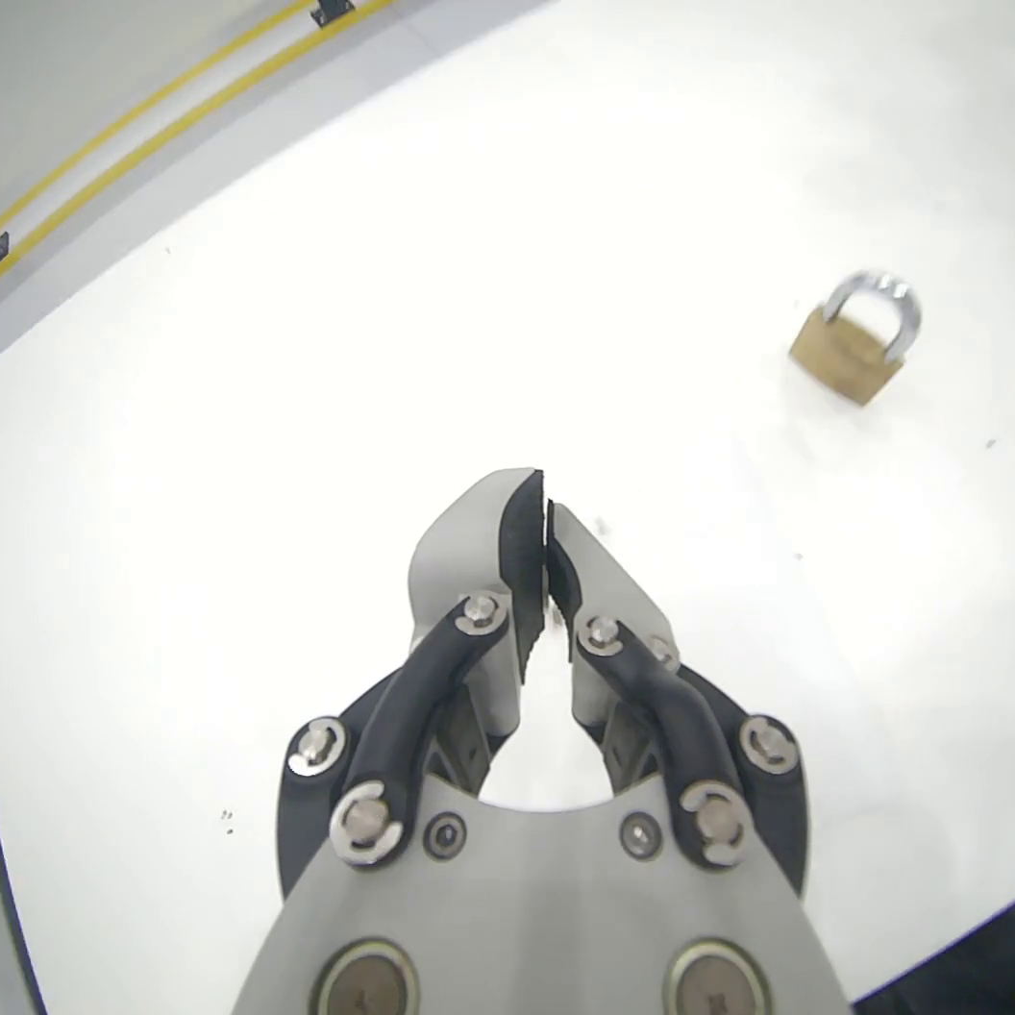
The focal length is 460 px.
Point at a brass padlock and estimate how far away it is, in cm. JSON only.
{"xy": [837, 350], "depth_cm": 20.0}
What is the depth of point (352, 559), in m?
0.236
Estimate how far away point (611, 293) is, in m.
0.253
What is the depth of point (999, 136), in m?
0.244
